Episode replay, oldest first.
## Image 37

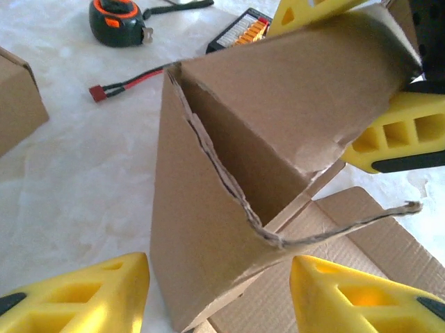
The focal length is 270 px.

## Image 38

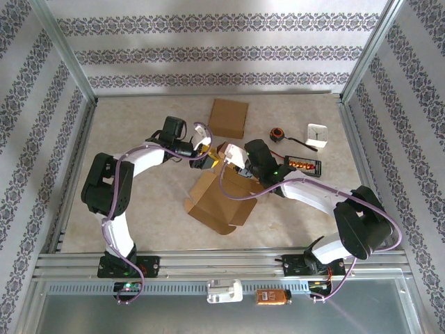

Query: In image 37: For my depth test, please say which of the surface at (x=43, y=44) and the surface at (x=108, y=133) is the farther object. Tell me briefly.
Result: The surface at (x=43, y=44), I'd say.
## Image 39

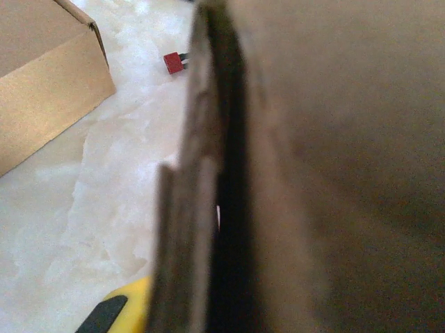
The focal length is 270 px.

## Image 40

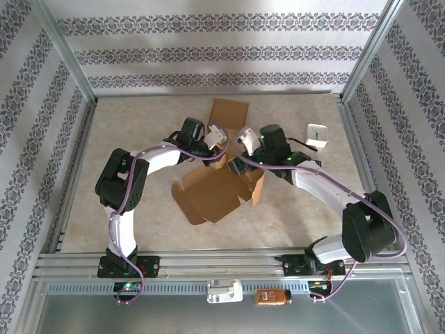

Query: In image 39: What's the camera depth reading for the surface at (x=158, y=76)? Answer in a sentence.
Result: The depth is 20.6 centimetres.
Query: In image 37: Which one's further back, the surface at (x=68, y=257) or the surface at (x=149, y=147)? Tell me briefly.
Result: Farther: the surface at (x=149, y=147)
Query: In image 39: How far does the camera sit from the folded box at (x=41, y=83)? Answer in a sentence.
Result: The folded box at (x=41, y=83) sits about 14.5 centimetres away.
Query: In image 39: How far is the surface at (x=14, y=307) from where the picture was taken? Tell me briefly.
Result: Maybe 13.4 centimetres.
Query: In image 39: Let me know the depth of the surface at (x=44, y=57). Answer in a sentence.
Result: It's roughly 13.8 centimetres from the lens.
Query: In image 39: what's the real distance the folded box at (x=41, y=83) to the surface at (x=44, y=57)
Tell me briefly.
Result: Around 1.5 centimetres, point to point.
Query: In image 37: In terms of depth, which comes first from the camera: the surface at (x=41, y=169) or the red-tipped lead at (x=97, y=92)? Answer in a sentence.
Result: The surface at (x=41, y=169) sits closer.
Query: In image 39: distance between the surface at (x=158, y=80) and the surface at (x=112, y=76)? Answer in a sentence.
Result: My estimate is 3.4 centimetres.
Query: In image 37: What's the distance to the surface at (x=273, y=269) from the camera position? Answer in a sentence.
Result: It's about 20.8 centimetres away.
